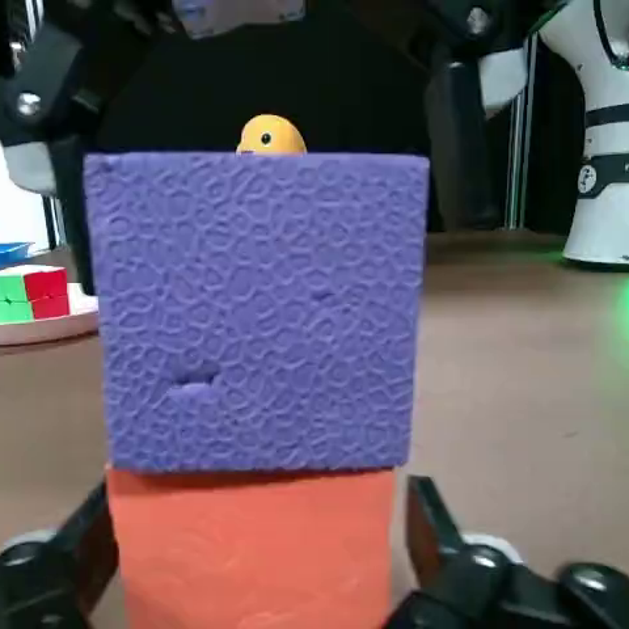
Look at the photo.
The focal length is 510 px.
Q: If this photo were rotated 180 degrees, which would then sit nearer the bottom edge, the orange foam block located at [253, 549] or the purple foam block located at [258, 307]?
(A) the purple foam block
(B) the orange foam block
A: A
Q: If a horizontal line swept down the image from its top edge, which would it touch first, the purple foam block located at [258, 307] or the orange foam block located at [253, 549]?
(A) the purple foam block
(B) the orange foam block
A: A
